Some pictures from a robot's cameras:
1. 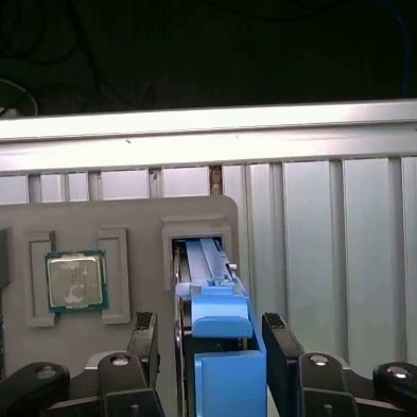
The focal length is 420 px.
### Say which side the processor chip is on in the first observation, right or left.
left

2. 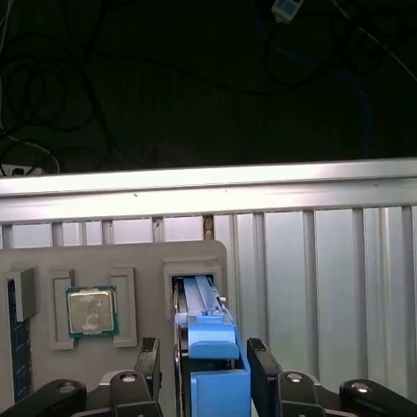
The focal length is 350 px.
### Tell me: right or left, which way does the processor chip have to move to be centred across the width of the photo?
right

